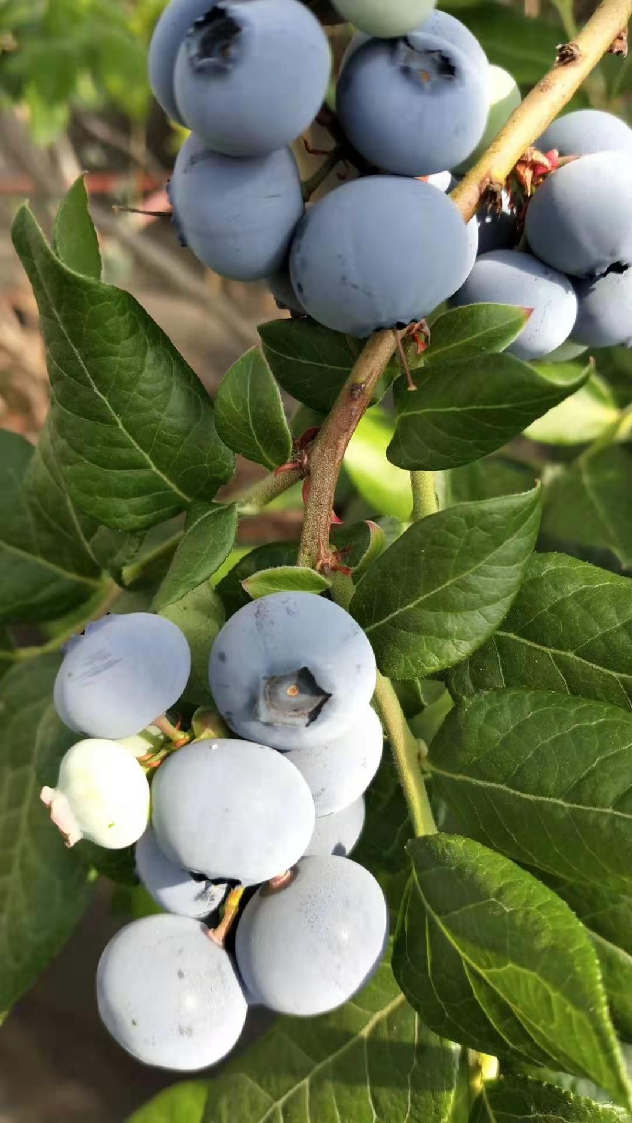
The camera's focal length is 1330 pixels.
Tell me the width of the unripe white berry @ (99,795) in the real world. Report lengths in centimeters. A rough figure will do. Answer: 1 cm.
Work out whether the green stem @ (405,756) or the blueberry cluster @ (227,819) is the more distant one. Answer: The green stem.
For a two-finger grasp, how wide is the blueberry @ (378,254) in centimeters? A rough figure will do. Answer: 2 cm.
The blueberry cluster @ (227,819) width in centimeters? A rough figure will do. Answer: 3 cm.
how far between the green stem @ (405,756) and the blueberry @ (378,254)
Report lengths in centimeters. A rough figure will do. Answer: 6 cm.
How far is it from the blueberry cluster @ (227,819) over to the green leaf @ (118,398) in centimeters? A rough figure will do. Answer: 5 cm.
Work out how far the hairy stem @ (339,446) is from the camera's viewpoint. Report lengths in centimeters. A rough figure will do. Answer: 14 cm.
